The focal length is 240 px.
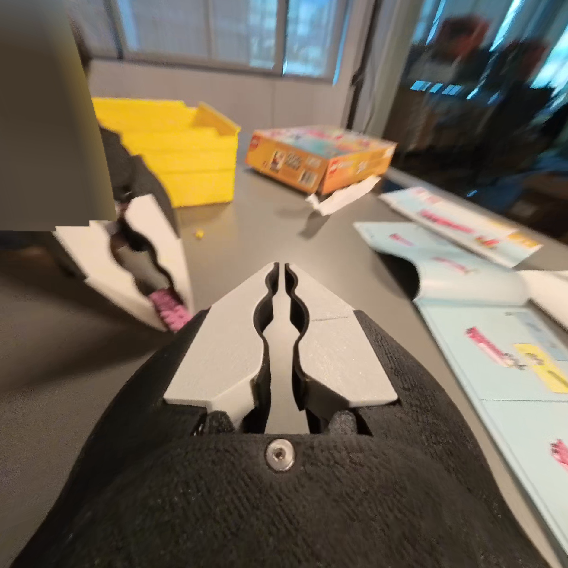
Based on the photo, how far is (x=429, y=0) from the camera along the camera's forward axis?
2.93 meters

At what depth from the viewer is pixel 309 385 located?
0.07 meters

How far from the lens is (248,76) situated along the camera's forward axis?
8.243ft

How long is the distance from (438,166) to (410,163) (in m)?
0.45

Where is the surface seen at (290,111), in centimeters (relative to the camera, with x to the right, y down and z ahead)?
(8.3, -203.9, 290.0)

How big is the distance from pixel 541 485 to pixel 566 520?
0.050 ft

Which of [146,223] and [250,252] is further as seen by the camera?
[250,252]

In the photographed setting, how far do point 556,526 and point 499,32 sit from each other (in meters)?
5.96

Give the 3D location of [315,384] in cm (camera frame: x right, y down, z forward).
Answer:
(0.9, 2.9, 6.8)

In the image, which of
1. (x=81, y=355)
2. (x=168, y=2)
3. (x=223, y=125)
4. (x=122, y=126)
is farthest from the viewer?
(x=168, y=2)

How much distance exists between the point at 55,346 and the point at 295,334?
18.3 cm

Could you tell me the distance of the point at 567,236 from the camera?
6.429ft

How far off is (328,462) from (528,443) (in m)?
0.20

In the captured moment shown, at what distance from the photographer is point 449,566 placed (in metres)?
0.04

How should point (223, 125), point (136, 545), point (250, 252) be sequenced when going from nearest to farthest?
point (136, 545), point (250, 252), point (223, 125)

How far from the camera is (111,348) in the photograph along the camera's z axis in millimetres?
184

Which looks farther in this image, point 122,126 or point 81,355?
point 122,126

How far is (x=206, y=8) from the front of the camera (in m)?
2.13

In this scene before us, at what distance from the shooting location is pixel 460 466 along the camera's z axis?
0.05 m

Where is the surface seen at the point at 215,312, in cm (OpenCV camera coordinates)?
(-2.7, 1.1, 9.5)

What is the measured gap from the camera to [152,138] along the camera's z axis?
288mm

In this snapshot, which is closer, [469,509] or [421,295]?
[469,509]

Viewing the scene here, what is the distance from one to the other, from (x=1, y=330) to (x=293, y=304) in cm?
23.8
